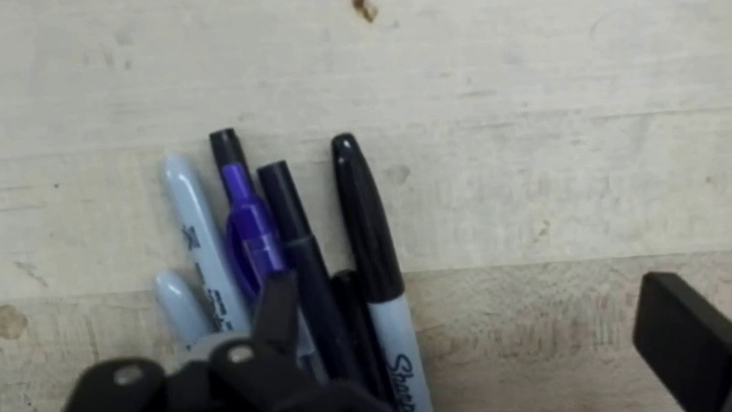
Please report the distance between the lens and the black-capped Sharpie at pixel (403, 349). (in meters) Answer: 0.190 m
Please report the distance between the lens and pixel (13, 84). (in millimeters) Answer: 190 mm
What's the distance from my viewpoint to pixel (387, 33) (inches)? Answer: 7.2 in
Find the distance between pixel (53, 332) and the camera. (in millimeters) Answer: 207 mm
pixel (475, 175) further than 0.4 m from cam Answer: No
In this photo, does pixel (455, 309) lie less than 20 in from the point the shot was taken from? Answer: Yes
